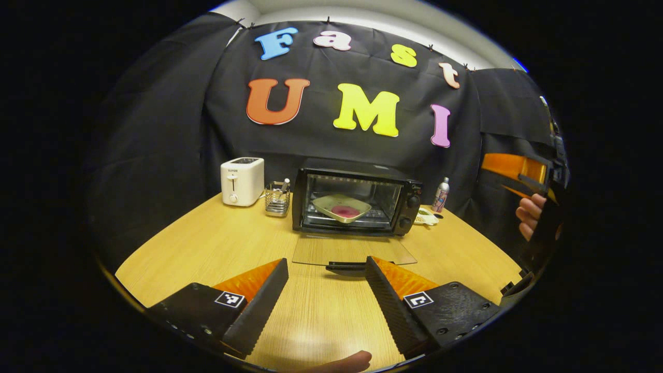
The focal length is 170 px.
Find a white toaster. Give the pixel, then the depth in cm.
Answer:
(242, 180), 47.2 cm

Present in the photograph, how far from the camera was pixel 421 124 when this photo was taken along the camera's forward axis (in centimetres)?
70.3

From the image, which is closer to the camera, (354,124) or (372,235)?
(372,235)

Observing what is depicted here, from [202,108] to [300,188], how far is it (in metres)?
0.76

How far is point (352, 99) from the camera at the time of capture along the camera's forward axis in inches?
27.09

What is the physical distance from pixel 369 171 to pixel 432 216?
0.37 meters

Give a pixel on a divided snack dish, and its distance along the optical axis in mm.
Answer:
[426,217], 537 mm

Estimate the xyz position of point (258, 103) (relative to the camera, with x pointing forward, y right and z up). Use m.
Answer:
(0.651, -0.347, 0.482)

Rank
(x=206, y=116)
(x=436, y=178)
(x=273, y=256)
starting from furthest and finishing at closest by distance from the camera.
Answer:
(x=436, y=178) → (x=206, y=116) → (x=273, y=256)

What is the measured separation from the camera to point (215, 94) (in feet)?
1.84

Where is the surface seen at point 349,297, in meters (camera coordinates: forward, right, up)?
(0.226, 0.034, -0.208)

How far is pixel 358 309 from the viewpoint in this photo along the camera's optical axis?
0.20 m

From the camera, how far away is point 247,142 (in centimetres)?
70.5

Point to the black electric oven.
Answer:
[356,196]

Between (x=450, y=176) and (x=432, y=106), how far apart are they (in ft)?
1.53

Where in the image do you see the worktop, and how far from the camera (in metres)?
[217,248], 0.291 metres

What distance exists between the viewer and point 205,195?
2.421ft

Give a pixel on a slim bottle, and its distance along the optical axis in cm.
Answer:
(441, 195), 61.5 cm

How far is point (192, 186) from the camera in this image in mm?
641

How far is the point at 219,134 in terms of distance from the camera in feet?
2.18

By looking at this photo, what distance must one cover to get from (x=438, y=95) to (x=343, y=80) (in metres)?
0.56

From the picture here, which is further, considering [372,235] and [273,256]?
[372,235]
